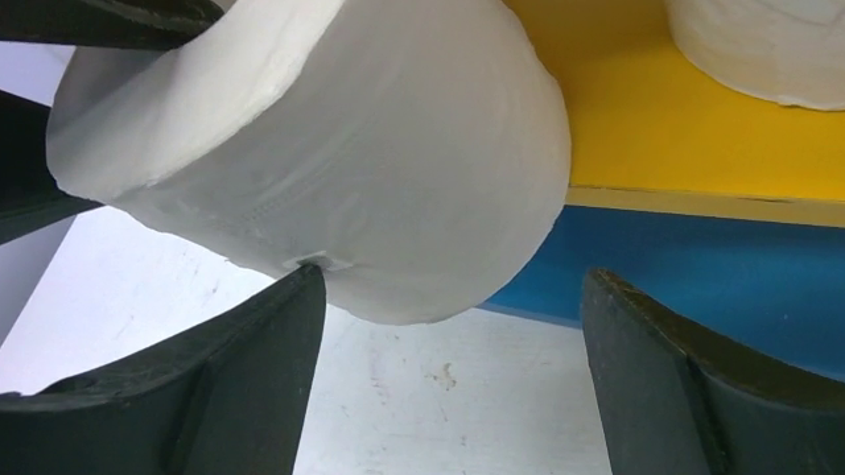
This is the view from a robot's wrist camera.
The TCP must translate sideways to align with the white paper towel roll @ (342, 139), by 0.8 inches left.
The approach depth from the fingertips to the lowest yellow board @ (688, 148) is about 1.5 inches.
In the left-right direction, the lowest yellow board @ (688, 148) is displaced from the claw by 2.7 inches right.
